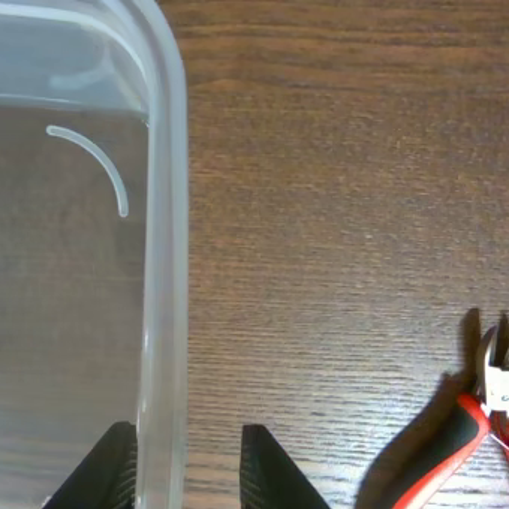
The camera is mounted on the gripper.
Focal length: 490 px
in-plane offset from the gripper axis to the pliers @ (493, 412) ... right by 11 centimeters and down by 5 centimeters
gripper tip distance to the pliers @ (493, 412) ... 14 centimeters
